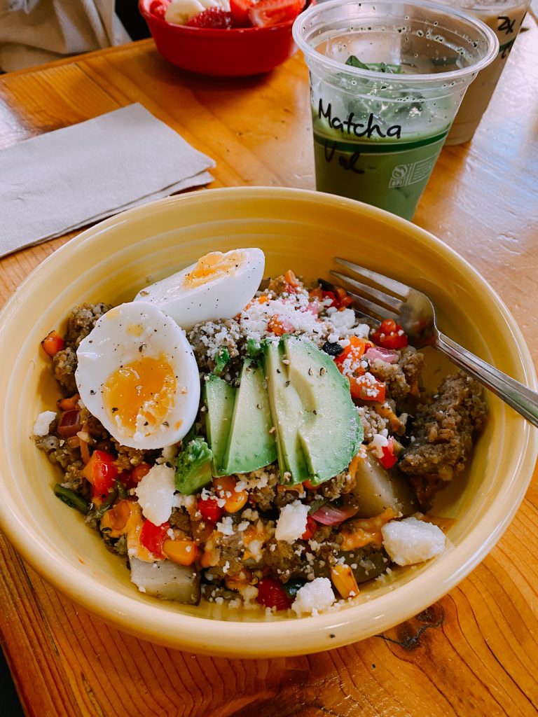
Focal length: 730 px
[INFO] the diced red onion seen at (333, 514) tip-to-tip length: 17 mm
[INFO] the quinoa grain bowl seen at (251, 438) real width: 152 mm
[INFO] the quinoa grain bowl seen at (251, 438) observed depth: 262 mm
[INFO] width across the soft boiled egg half seen at (139, 376): 46 mm
[INFO] distance from the diced red bell pepper seen at (100, 472) to the soft boiled egg half seen at (139, 376): 39 mm
[INFO] estimated width of the diced red bell pepper seen at (100, 472): 13 mm
[INFO] distance the quinoa grain bowl seen at (251, 438) to the sliced avocado seen at (323, 409): 29 mm
